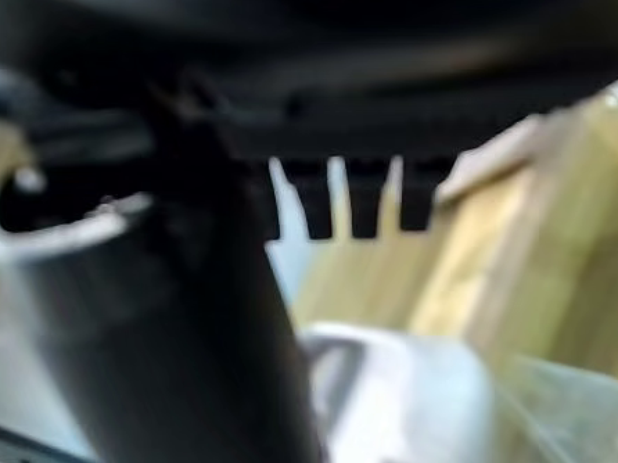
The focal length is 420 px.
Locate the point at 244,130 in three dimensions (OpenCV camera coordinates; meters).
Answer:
(-0.009, -0.015, 0.064)

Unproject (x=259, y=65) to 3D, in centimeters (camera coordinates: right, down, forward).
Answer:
(-0.6, -2.0, 5.2)

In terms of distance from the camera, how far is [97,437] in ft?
0.240

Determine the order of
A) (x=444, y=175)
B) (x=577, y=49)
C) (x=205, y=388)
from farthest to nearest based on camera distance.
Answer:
(x=444, y=175)
(x=205, y=388)
(x=577, y=49)

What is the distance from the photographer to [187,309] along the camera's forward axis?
0.063 metres

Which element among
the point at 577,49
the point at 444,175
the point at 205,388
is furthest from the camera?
the point at 444,175

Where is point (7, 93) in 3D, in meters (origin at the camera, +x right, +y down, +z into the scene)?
(-0.037, -0.017, 0.057)

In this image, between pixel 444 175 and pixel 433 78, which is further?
pixel 444 175

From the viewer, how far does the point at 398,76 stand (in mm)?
52

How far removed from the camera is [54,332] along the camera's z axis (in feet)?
0.204

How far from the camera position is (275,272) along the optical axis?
7.6 centimetres

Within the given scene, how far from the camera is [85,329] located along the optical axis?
0.200 ft

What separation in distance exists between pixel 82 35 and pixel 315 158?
0.036 metres

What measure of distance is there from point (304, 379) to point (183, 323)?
35 millimetres

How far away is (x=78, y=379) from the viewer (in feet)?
0.218

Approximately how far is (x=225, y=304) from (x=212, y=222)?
0.043ft

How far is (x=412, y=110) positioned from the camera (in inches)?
2.30

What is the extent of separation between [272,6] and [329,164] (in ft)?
0.214

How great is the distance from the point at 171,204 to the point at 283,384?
0.041 meters

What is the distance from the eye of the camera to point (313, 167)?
0.359 feet

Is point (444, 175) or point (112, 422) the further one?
point (444, 175)

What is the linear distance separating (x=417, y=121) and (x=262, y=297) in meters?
0.039
